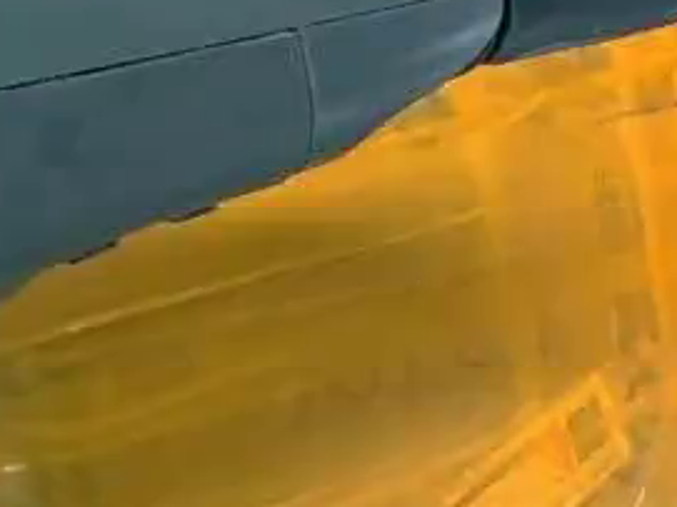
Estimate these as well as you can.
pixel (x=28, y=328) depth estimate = 25.9 centimeters.
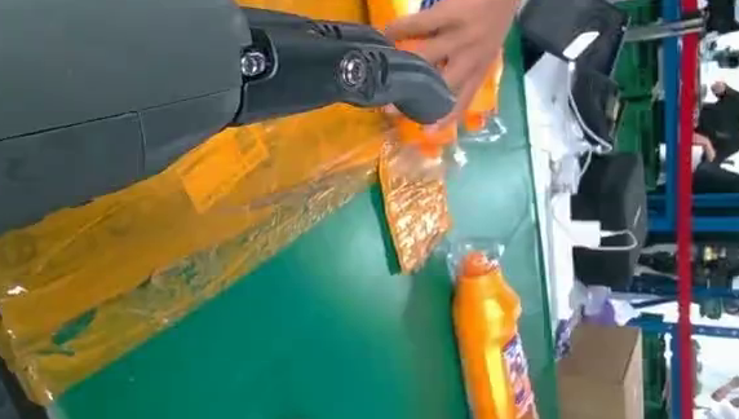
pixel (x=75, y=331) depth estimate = 26.6 centimeters.
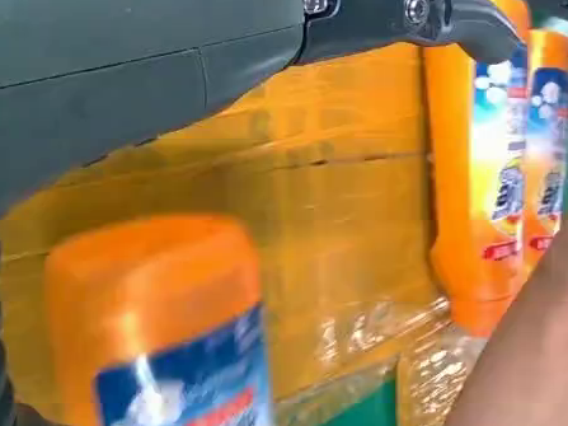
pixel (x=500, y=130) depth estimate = 38.6 centimeters.
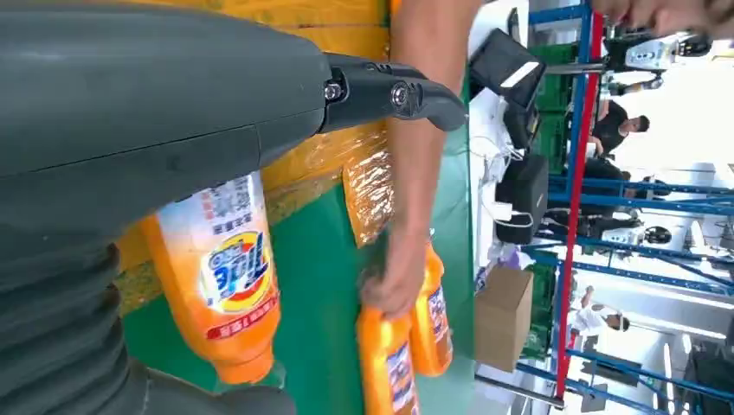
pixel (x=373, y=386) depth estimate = 51.1 centimeters.
